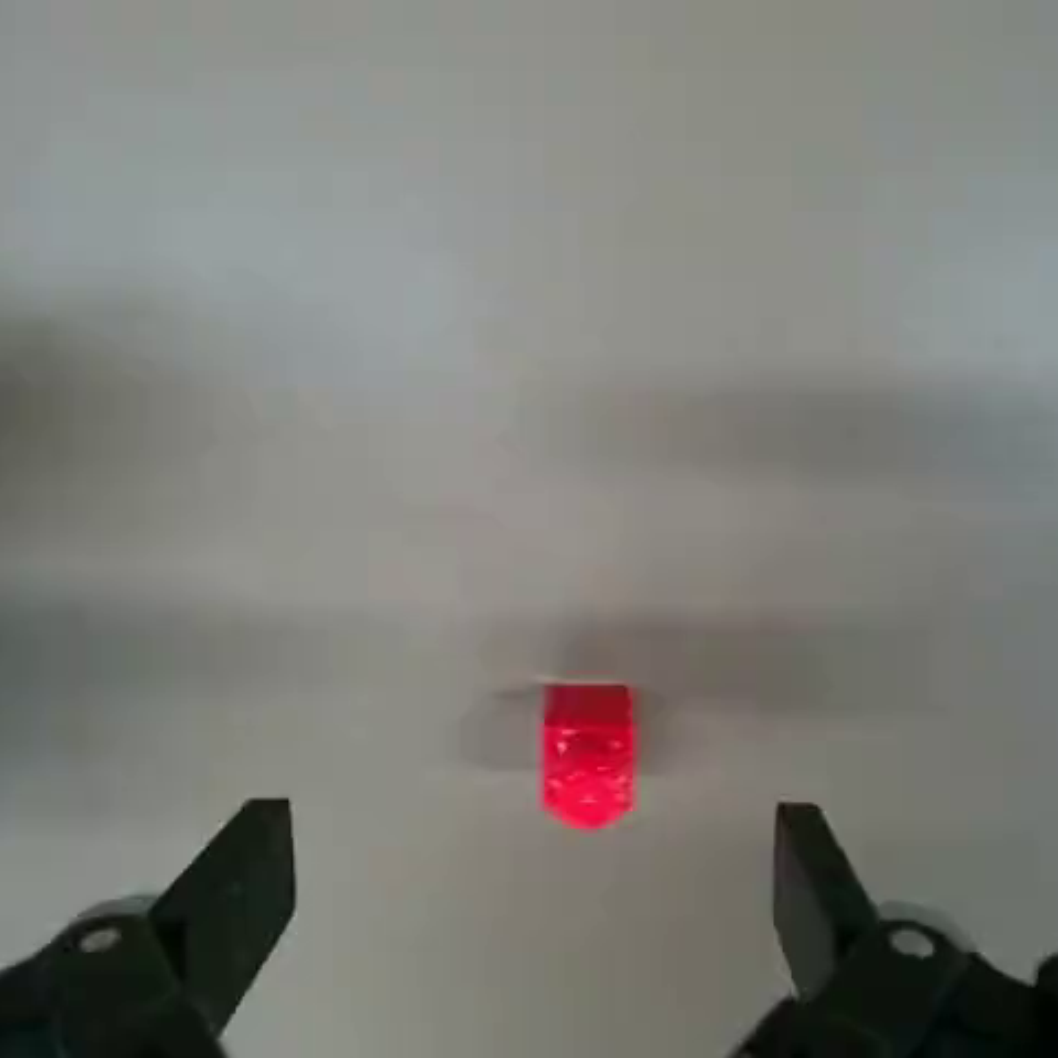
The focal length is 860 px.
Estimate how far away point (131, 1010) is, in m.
0.080
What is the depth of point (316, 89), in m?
0.270
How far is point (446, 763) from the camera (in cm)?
31.3
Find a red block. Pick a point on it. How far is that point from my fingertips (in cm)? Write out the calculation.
Where the fingertips would meet: pixel (538, 818), depth ≈ 15.6 cm
Red block: pixel (587, 728), depth ≈ 28.2 cm
Forward = object depth - fingertip depth = 28.2 - 15.6 = 12.6 cm
Right of the fingertips ≈ 1.0 cm
Down from the fingertips ≈ 1.1 cm
Distance = √(forward² + right² + down²) = √(12.6² + 1.0² + 1.1²) = 12.7 cm
